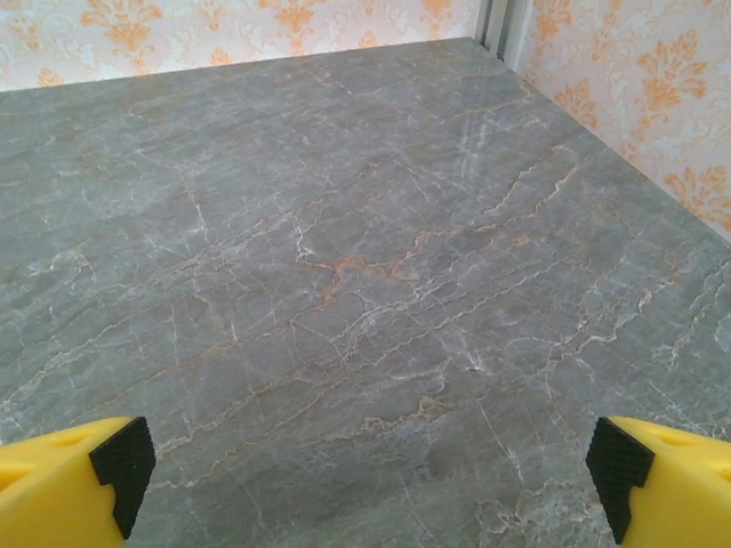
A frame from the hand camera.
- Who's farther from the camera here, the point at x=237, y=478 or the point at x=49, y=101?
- The point at x=49, y=101.
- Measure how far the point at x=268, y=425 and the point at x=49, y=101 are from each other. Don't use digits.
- Thirty-three centimetres.
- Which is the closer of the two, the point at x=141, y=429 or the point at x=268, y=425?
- The point at x=141, y=429.
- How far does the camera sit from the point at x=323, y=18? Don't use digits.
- Forty-one centimetres.
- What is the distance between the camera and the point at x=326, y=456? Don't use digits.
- Sixteen centimetres.
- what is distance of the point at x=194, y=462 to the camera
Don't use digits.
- Sixteen centimetres.
